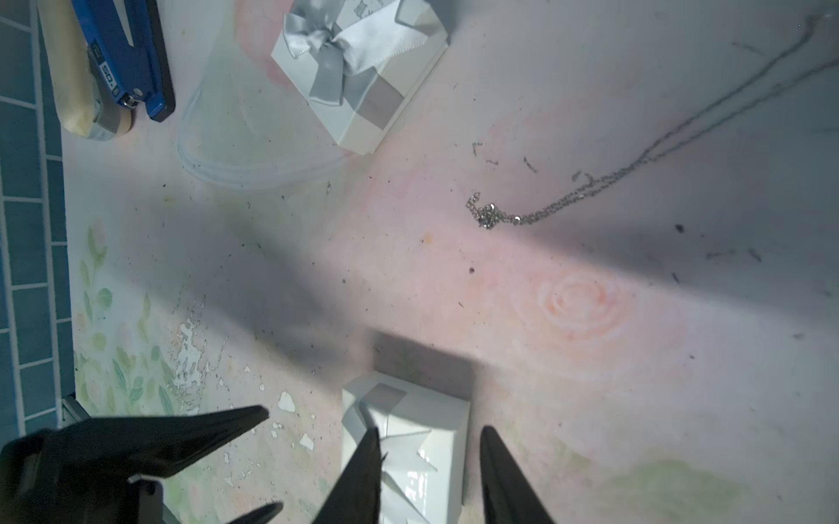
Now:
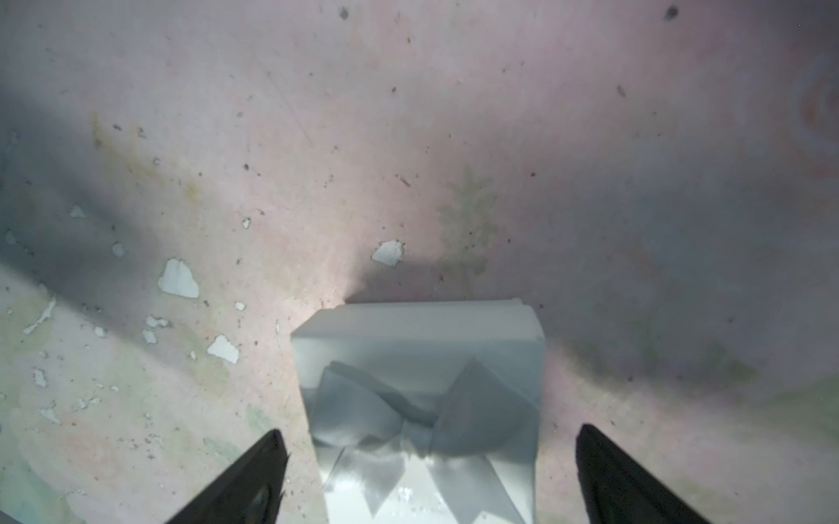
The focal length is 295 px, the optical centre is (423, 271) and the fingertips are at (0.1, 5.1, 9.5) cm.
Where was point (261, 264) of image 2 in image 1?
[320, 393]
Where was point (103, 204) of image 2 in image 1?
[257, 365]
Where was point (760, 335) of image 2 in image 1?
[581, 434]
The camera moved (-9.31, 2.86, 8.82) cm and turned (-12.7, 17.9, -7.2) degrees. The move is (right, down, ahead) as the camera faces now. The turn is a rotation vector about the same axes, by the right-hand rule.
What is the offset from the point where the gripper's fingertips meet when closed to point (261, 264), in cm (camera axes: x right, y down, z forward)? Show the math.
In image 1: (320, 393)
Lens distortion: small
With the camera's turn undone = (320, 393) rotated by (12.7, -17.9, 7.2) degrees = (198, 315)
Shift in x = 198 − 261 = -63 px
Pixels from centre = 198 − 423 = -225 px
Depth = (focal length × move right − pixels from centre × move ahead) / shift = (295 × (-9.31) − (-225) × 8.82) / (-63) = (-2746.45 − (-1984.5)) / (-63) = -761.95 / (-63) = 12.1 cm
Right of the camera = (x − centre x) × depth / focal length = (261 − 423) × 12.1 / 295 = -6.6 cm
Down from the camera = (y − centre y) × depth / focal length = (264 − 271) × 12.1 / 295 = -0.3 cm
Offset = (right, down, depth) − fingertips = (-6.6, -0.3, 12.1) − (0.1, 5.1, 9.5) = (-6.7, -5.4, 2.6) cm
Between the fingers? no
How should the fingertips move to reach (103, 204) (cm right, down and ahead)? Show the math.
In image 1: (257, 365)
Lens distortion: small, but non-square pixels can throw off triangulation
Depth ≈ 13.1 cm
Right of the camera ≈ -14.2 cm
Down from the camera ≈ -2.8 cm
Offset = (right, down, depth) − fingertips = (-14.2, -2.8, 13.1) − (0.1, 5.1, 9.5) = (-14.3, -7.9, 3.6) cm
Between the fingers? no
